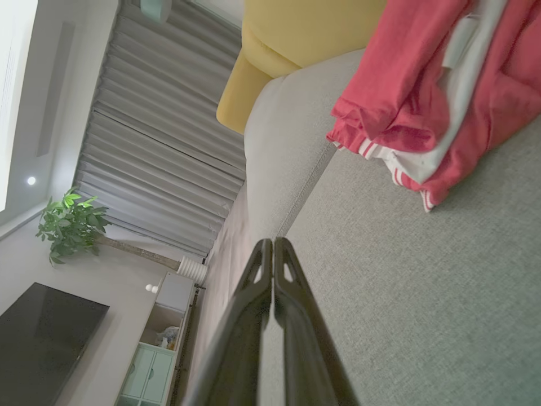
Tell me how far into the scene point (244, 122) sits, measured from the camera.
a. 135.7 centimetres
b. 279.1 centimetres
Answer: b
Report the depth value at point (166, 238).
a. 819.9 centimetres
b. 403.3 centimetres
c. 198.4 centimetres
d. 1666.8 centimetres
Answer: b
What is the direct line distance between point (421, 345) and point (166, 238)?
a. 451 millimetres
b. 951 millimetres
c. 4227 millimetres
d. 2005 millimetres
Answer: c
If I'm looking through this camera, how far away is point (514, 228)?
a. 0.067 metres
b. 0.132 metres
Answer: b
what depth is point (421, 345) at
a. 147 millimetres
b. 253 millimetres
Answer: a
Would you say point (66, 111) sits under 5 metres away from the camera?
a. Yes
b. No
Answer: a
